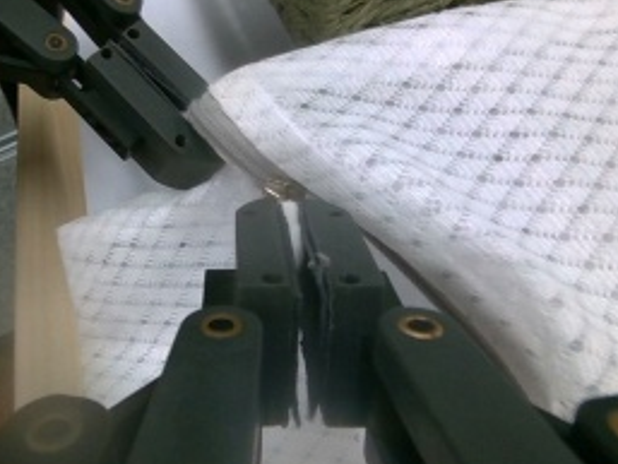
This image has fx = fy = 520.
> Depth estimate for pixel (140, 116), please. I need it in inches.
4.7 inches
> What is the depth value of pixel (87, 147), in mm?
204 millimeters
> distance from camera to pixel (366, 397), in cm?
8.0 centimeters
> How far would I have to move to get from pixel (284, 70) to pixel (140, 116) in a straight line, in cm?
3.6 centimeters
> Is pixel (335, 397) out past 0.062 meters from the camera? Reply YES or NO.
YES
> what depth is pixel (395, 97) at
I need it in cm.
11.1 centimeters
